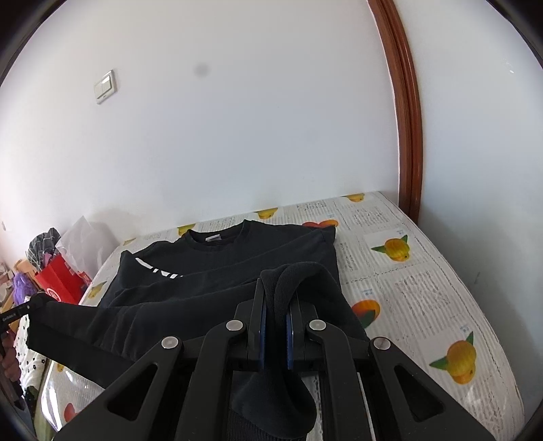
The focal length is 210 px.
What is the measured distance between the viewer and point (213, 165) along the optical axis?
0.546 metres

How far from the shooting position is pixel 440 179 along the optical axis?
38.7 centimetres

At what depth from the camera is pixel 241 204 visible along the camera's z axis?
1.981 feet

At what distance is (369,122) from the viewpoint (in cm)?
48.0

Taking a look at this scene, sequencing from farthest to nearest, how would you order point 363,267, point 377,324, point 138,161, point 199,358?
point 138,161 > point 363,267 > point 377,324 > point 199,358

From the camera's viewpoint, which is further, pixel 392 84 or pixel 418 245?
pixel 392 84

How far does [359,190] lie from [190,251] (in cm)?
49.7

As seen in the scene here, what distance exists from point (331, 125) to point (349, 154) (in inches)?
3.81

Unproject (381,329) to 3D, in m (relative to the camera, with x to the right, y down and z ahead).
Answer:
(0.138, 0.129, 0.224)

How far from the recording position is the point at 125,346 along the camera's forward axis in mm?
223

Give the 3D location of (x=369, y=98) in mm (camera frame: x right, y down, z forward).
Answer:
(257, -361, 443)

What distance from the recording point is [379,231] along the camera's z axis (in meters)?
0.410

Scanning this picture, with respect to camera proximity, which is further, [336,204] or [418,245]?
[336,204]

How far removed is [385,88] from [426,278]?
50.4 centimetres

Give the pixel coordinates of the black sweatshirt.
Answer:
(217,271)

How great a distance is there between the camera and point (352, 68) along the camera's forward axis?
1.329ft

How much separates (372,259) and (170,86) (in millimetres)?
643

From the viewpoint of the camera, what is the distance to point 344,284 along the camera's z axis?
1.028 feet
